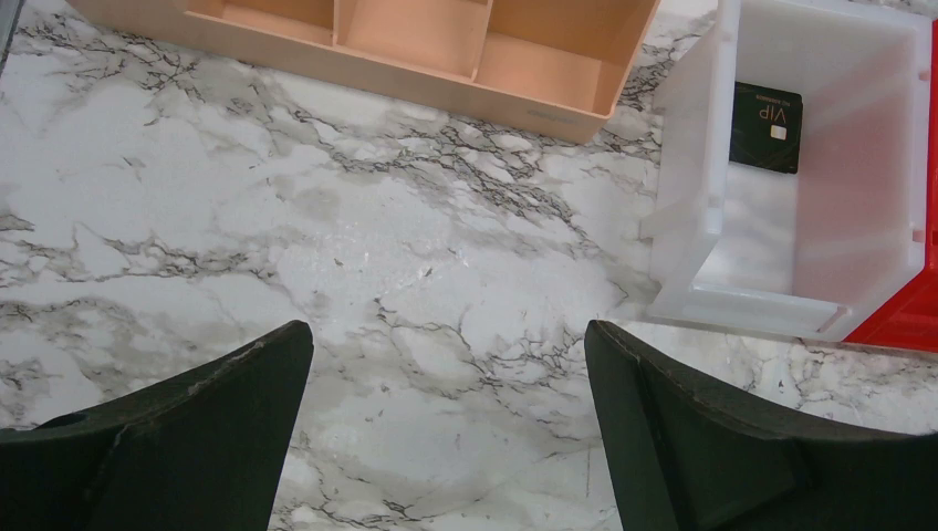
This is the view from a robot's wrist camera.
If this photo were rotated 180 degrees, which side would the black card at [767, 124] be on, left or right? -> left
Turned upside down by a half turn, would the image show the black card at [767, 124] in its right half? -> no
